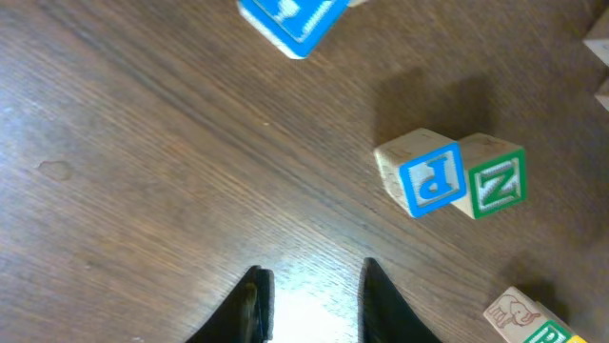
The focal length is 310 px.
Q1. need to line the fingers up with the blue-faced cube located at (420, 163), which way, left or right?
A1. Right.

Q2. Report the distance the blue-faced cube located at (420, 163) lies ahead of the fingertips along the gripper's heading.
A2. Approx. 5.6 cm.

